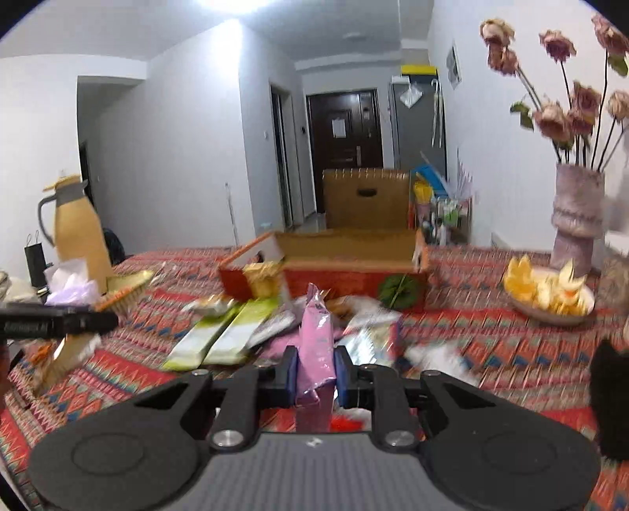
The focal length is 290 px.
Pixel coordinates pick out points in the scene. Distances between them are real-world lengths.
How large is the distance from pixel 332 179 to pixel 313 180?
3698 millimetres

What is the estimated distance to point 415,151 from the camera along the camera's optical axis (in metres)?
2.64

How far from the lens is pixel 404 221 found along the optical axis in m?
1.19

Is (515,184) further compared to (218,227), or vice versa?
(218,227)

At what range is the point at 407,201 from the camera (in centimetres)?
116.7

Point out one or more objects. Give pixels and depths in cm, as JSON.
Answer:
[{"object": "open red-orange cardboard box", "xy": [354, 275], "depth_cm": 39.6}, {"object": "yellow thermos jug", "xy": [79, 227], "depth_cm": 50.5}, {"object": "pink snack packet", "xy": [316, 346], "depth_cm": 13.3}]

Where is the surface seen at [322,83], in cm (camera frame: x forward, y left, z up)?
(391.4, -10.1, 323.8)

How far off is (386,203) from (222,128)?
2.21 metres

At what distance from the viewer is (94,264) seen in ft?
1.80

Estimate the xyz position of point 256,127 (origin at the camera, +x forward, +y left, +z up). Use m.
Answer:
(2.788, 0.648, 1.685)

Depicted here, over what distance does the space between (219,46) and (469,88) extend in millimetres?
2450

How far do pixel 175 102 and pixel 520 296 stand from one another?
11.469ft

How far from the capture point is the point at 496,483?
0.118ft

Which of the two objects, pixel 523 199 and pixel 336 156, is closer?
pixel 523 199

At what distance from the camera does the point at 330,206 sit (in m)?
1.26

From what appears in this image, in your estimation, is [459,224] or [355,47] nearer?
[459,224]

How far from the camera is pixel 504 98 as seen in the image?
0.91 m

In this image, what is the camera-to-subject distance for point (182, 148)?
272.7cm
